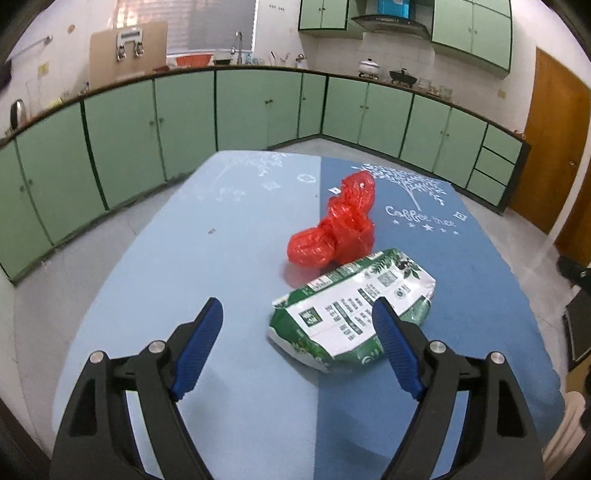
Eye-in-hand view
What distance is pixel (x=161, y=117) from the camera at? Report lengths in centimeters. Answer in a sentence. It's about 107 cm away.
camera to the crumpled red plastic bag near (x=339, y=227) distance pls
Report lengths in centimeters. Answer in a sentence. It's about 21 cm away.
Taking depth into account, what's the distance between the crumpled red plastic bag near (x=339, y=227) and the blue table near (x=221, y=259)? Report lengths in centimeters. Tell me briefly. Straight line: 13 cm.
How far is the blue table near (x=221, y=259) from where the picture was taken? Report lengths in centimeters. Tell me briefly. Roughly 24 cm.
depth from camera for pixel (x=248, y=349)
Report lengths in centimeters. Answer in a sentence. Pixel (x=248, y=349) sits about 16 cm away.
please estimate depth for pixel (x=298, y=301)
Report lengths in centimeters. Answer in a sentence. It's 18 cm away.
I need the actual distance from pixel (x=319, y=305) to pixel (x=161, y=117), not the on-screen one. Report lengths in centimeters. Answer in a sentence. I get 144 cm.
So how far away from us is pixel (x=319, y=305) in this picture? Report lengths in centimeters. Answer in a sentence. The depth is 18 cm.
